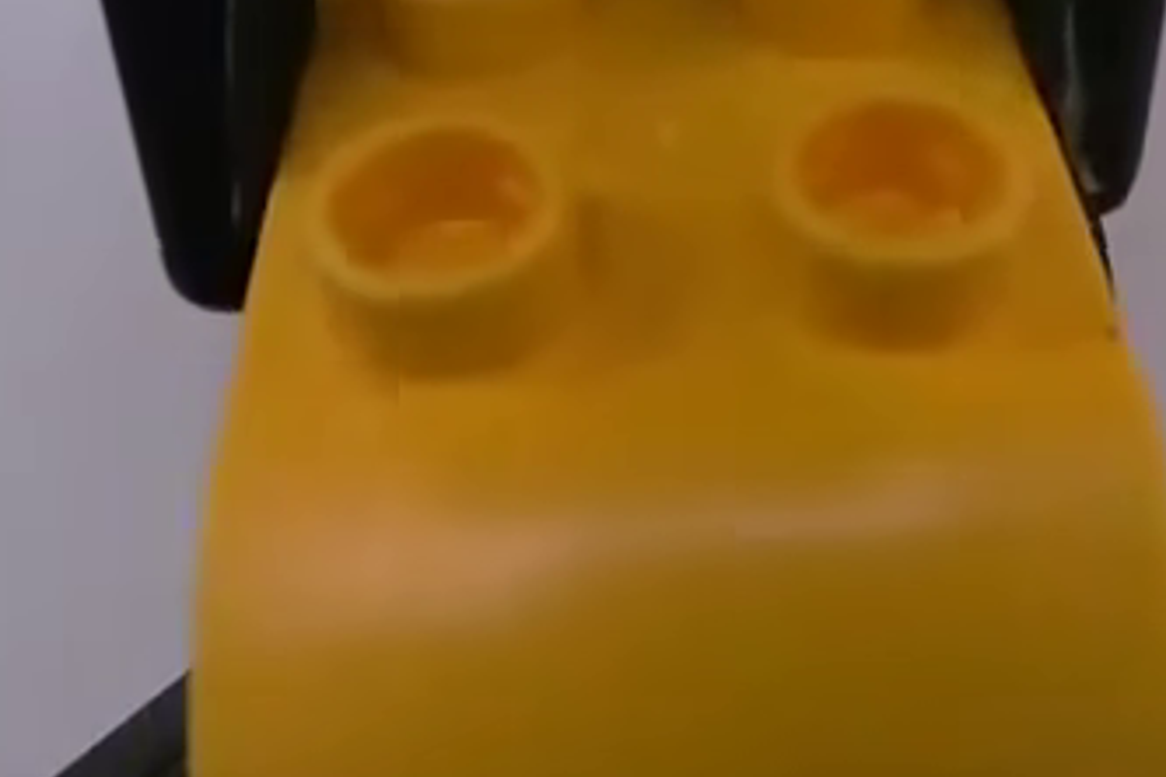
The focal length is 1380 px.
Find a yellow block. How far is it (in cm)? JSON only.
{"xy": [702, 649], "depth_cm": 5.3}
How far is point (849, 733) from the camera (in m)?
0.053
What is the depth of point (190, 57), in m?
0.058
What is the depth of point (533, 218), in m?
0.060
